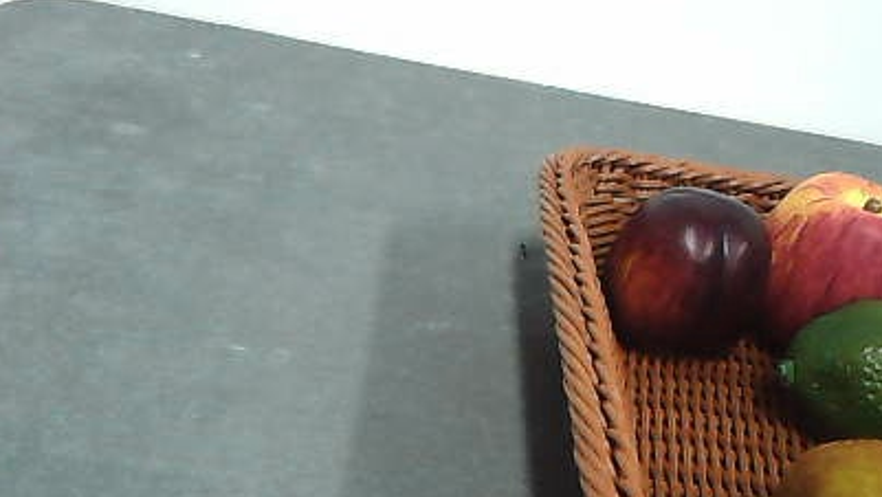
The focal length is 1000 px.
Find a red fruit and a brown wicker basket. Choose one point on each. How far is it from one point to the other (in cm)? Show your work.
Red fruit: pixel (689, 260), depth ≈ 37.1 cm
Brown wicker basket: pixel (685, 440), depth ≈ 35.6 cm
Difference in the image plane ≈ 6.6 cm
Depth difference = 37.1 - 35.6 = 1.5 cm
Distance = √(difference in the image plane² + depth difference²) = √(6.6² + 1.5²) = 6.8 cm
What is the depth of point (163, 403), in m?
0.34
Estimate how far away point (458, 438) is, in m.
0.35
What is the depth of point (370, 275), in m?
0.43
